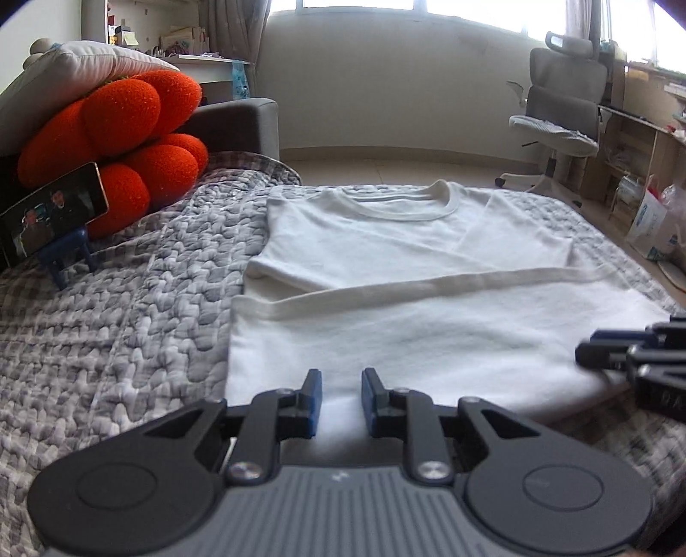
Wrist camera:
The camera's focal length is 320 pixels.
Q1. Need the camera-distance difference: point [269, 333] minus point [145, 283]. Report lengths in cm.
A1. -7.1cm

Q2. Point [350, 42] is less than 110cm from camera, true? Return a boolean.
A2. false

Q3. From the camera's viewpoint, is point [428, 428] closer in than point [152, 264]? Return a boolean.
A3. true

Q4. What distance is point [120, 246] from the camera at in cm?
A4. 32.7cm

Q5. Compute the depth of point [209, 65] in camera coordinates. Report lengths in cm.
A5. 106.9cm

